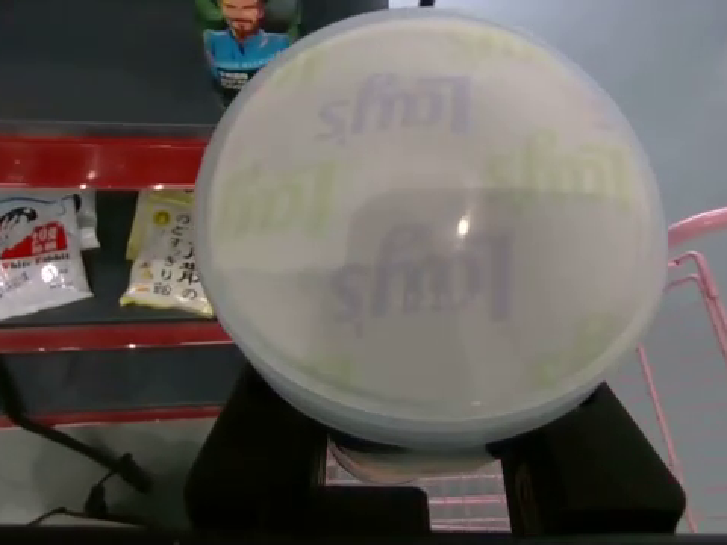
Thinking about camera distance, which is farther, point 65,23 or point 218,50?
point 65,23

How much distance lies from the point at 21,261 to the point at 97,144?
45.0 centimetres

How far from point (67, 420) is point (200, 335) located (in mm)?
519

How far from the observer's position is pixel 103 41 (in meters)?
0.386

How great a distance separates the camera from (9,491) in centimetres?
103.8

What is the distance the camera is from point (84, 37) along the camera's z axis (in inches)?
15.17

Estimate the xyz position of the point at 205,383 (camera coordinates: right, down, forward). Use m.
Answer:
(-0.337, 0.240, 1.062)

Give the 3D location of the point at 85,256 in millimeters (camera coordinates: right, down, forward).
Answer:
(-411, -23, 736)

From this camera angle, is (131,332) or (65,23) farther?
(131,332)

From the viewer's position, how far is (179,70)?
382 millimetres

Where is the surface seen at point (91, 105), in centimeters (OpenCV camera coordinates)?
(-19.5, -12.0, 35.6)

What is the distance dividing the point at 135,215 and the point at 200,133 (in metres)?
0.471

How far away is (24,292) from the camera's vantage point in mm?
690

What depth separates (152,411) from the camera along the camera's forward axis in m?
1.041

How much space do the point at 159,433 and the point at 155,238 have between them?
0.573 meters

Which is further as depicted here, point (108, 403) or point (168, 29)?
point (108, 403)

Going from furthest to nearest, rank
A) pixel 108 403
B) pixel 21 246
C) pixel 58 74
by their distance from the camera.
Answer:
pixel 108 403, pixel 21 246, pixel 58 74

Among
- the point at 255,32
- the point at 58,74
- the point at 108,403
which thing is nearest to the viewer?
the point at 255,32

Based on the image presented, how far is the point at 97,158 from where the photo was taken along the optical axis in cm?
35.9

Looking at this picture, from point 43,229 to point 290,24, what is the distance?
1.884 feet

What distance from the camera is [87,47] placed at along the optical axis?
381mm

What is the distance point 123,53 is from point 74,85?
0.046 meters

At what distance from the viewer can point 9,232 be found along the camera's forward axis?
694mm
